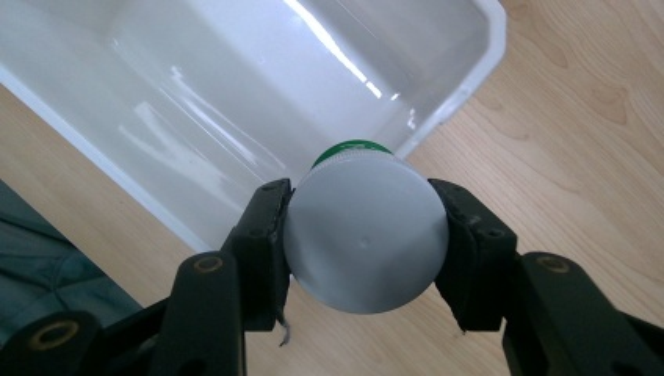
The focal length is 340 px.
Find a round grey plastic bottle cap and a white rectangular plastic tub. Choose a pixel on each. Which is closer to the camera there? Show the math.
Round grey plastic bottle cap: at (365, 238), depth ≈ 8.4 cm
White rectangular plastic tub: at (257, 86), depth ≈ 27.7 cm
Comparison: 8.4 < 27.7
Answer: round grey plastic bottle cap
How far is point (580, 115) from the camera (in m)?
0.271
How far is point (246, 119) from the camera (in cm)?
28.2
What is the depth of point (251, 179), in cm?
28.4
